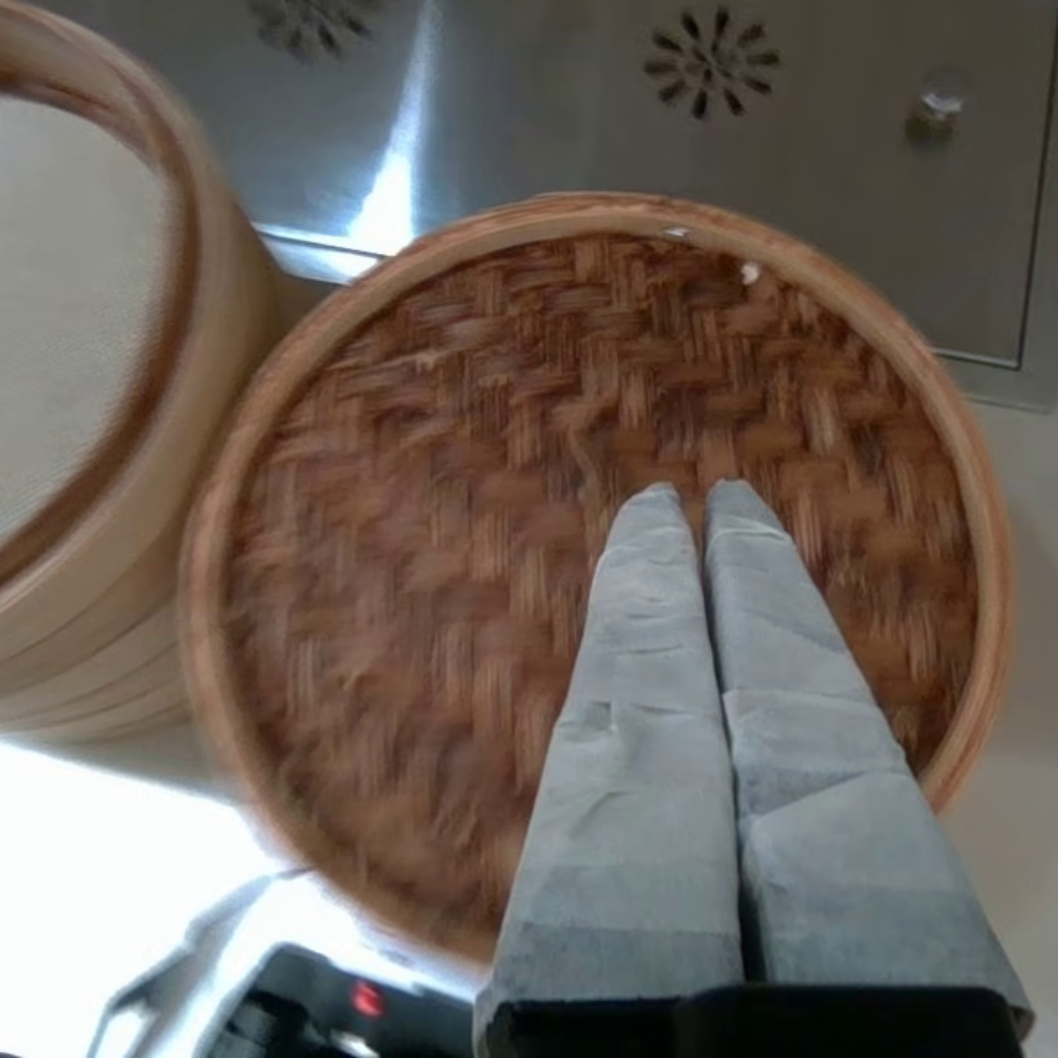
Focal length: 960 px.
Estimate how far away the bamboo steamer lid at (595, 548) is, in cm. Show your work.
Real size ≈ 27.8 cm
Edges: (191, 681), (974, 425)
Apparent size = √((974 - 191)² + (681 - 425)²) = 824 px
Distance from the camera = focal length · real size / apparent size = 960 · 27.8 / 824 = 32.4 cm
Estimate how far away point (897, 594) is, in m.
0.32
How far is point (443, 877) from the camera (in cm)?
30.3
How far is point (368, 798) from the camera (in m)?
0.31
